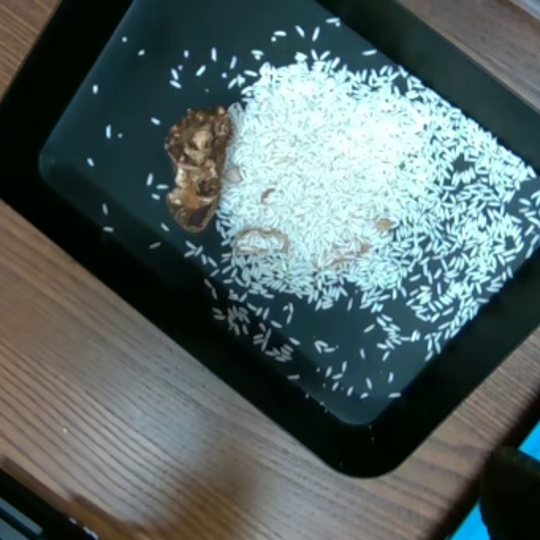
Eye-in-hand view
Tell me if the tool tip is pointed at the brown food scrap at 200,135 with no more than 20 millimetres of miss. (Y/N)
N
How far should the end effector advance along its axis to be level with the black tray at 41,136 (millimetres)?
227 millimetres
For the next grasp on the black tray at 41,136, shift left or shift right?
left
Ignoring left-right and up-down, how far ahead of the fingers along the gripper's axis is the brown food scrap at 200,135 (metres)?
0.190 metres
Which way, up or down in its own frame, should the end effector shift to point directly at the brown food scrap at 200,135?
up
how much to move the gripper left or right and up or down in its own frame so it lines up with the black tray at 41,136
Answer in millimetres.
left: 112 millimetres, up: 21 millimetres
